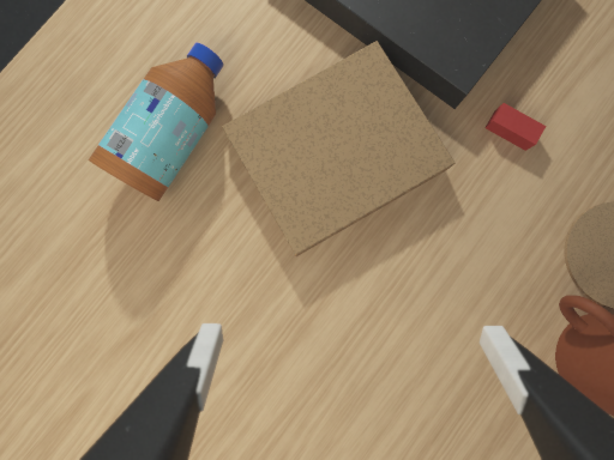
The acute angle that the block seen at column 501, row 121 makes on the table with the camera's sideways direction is 31°.
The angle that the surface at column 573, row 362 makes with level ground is 90°.
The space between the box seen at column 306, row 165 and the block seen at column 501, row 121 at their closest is 0.055 m.
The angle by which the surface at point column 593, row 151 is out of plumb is 90°.
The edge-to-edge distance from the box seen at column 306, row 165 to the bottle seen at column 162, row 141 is 0.011 m.
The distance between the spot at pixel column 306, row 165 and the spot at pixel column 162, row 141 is 0.121 m.
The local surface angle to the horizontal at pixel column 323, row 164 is 0°.
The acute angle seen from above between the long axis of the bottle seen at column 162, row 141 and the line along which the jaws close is 59°.
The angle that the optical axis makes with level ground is 83°.
